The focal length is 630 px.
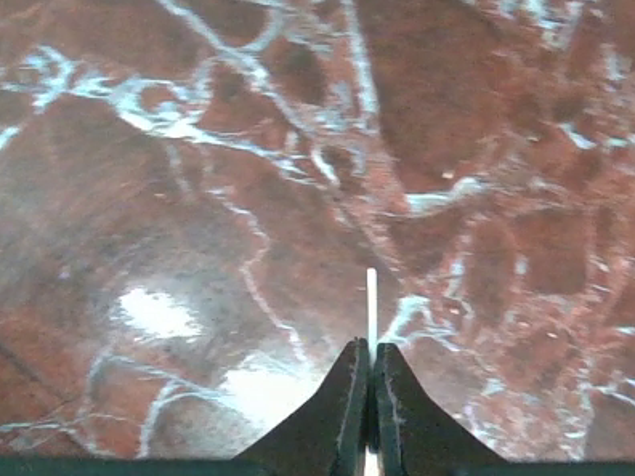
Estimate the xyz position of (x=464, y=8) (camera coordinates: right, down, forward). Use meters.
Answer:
(0.054, -0.084, 0.231)

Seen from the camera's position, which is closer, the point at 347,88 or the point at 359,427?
the point at 359,427

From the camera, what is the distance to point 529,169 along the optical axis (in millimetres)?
239

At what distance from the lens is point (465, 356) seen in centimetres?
25.2

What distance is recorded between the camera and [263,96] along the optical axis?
0.242m

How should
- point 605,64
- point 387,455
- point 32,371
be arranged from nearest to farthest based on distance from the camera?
point 387,455 → point 605,64 → point 32,371

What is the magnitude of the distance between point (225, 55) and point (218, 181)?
4.7 cm

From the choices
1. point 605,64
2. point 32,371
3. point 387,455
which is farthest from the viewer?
point 32,371

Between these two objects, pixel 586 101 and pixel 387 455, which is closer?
pixel 387 455

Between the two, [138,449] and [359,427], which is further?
[138,449]

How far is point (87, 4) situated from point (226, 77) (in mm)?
57

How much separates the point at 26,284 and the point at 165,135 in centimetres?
8.4

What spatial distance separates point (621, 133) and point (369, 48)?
0.102 m

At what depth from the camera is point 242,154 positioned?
0.247m

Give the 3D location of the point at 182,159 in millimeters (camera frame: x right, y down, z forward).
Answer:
(-51, -30, 249)

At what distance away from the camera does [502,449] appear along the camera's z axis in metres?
0.257

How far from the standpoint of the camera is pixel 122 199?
0.253m

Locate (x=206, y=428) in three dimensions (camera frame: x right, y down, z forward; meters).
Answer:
(-0.047, 0.081, 0.266)

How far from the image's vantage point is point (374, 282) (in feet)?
0.815

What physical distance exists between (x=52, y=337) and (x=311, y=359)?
107mm

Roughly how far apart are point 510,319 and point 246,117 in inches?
5.17

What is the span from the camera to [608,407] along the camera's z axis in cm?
25.1

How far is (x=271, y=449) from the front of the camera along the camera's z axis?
83mm
